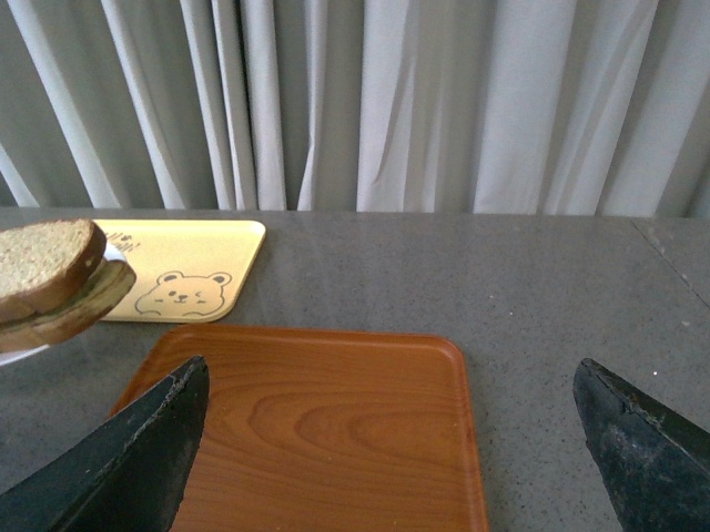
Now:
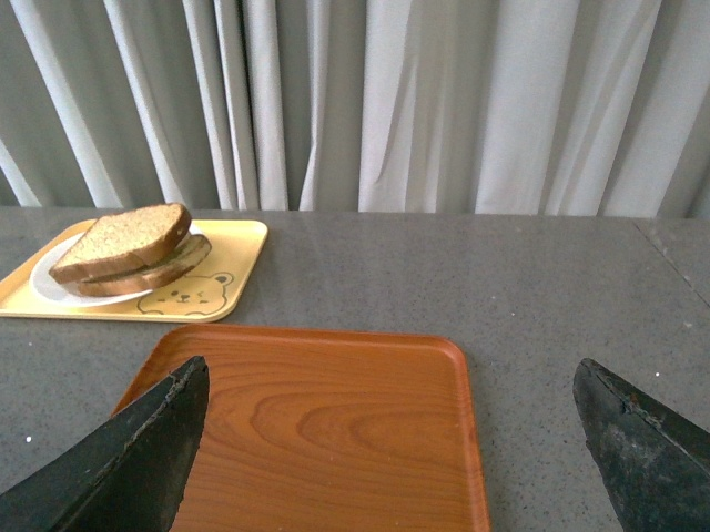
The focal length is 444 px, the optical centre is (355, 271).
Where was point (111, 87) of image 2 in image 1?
[109, 88]
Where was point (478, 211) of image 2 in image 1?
[477, 210]
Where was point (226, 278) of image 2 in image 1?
[224, 278]
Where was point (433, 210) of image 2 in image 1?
[431, 209]
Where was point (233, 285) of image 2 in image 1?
[231, 285]
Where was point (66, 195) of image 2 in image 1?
[64, 196]
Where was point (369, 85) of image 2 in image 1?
[367, 85]
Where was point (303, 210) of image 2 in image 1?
[301, 209]
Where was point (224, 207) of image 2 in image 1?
[222, 207]
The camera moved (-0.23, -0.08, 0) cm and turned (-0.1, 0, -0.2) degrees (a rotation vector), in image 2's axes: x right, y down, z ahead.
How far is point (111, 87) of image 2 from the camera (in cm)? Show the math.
Match in image 1: (109, 88)
Lens distortion: small
With the camera's turn undone = (109, 88) rotated by (0.1, 0, 0.2) degrees = (109, 86)
Shift in x = 109 - 111 = -2 px, too small to triangulate
Depth ~ 66.4 cm
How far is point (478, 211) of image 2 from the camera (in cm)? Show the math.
Match in image 1: (477, 210)
Lens distortion: small
With the camera's turn undone = (477, 210) rotated by (0.1, 0, 0.2) degrees = (477, 210)
Shift in x = 477 - 478 = -1 px, too small to triangulate
Depth ~ 69.5 cm
